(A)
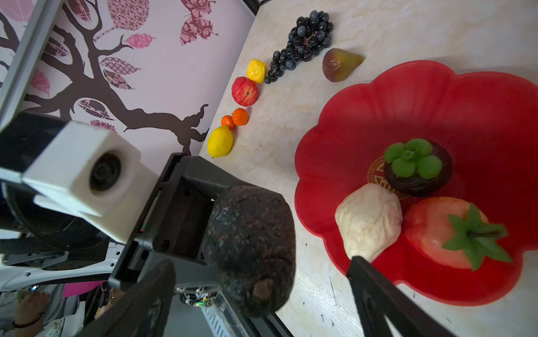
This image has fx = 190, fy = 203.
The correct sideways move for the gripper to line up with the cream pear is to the right.
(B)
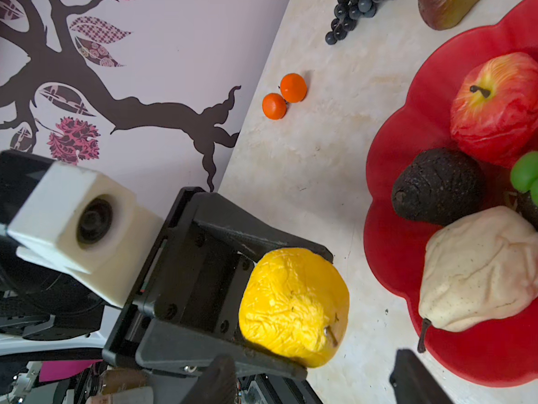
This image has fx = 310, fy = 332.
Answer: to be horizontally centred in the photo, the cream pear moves left.
